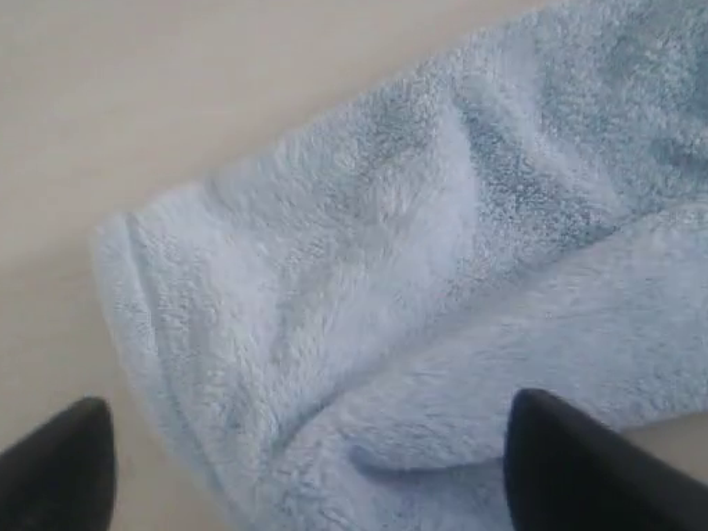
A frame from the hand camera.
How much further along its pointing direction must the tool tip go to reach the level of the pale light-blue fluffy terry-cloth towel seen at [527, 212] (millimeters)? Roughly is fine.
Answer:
Approx. 160 millimeters
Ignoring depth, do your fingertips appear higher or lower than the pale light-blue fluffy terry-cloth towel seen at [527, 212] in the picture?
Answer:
Lower
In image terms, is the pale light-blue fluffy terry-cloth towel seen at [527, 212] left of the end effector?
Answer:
No
